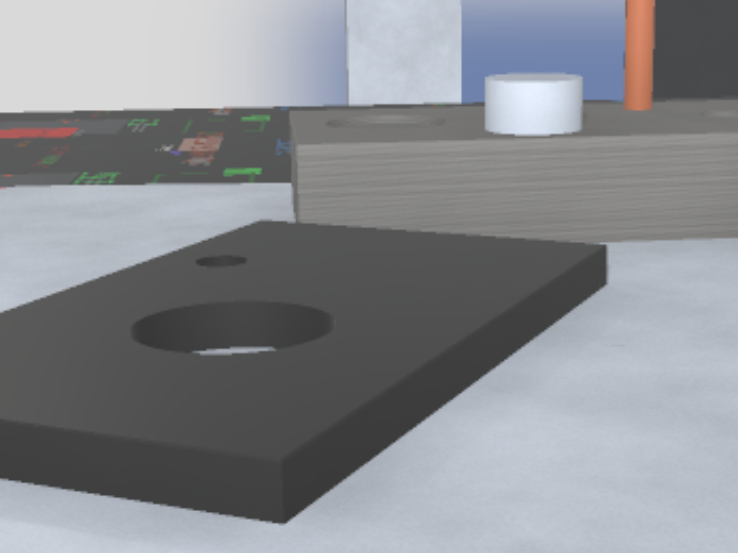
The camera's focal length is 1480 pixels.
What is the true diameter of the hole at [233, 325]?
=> ~51 millimeters.
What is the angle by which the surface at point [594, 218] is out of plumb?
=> ~0 deg.
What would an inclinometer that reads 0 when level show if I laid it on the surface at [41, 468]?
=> ~90 deg.
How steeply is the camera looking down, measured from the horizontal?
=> ~13 deg.
